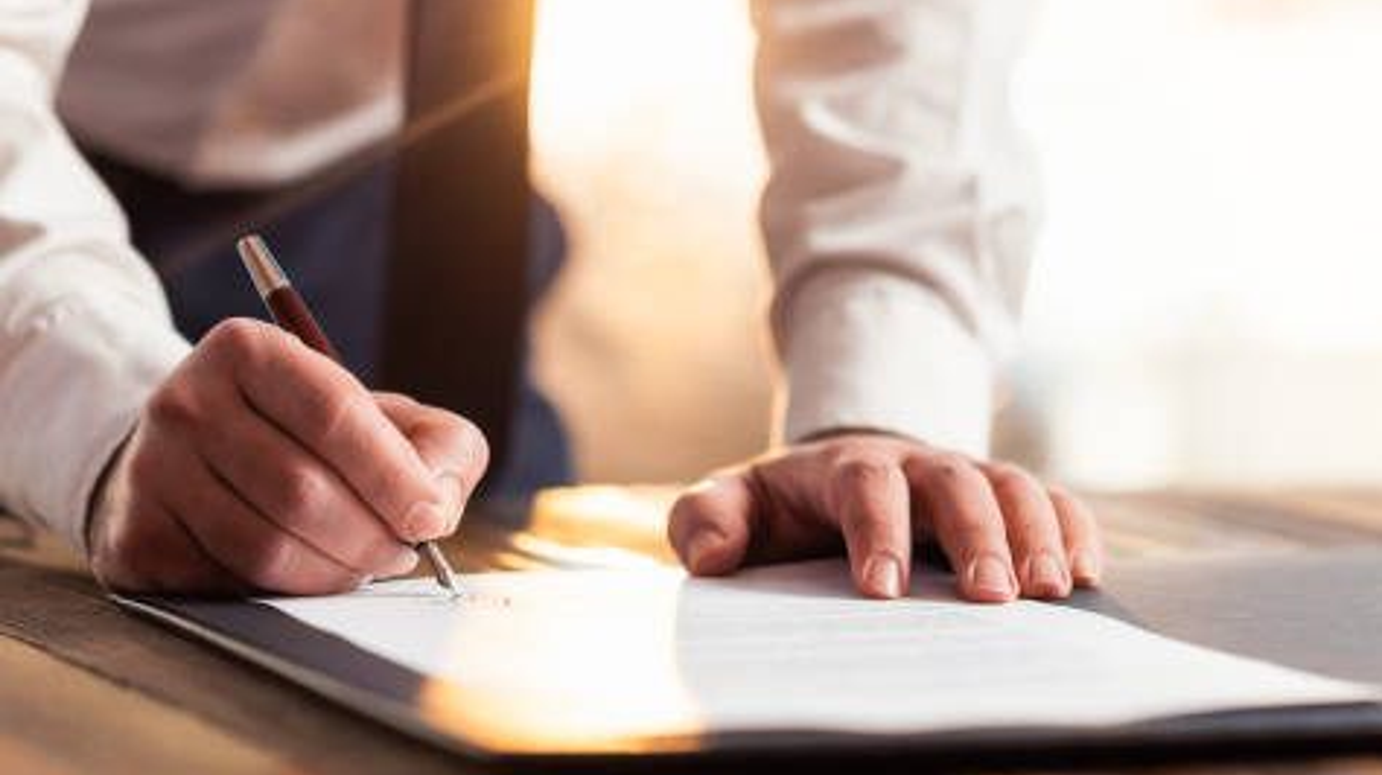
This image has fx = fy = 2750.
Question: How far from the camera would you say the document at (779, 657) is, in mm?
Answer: roughly 662 millimeters

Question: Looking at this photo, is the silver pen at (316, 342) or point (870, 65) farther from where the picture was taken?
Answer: point (870, 65)

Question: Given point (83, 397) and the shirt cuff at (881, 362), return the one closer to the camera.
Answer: point (83, 397)

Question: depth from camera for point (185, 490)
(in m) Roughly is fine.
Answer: roughly 0.74 meters

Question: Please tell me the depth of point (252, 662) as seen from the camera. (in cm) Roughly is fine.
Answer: roughly 67 centimeters

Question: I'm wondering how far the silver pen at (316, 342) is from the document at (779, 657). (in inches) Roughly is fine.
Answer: roughly 8 inches

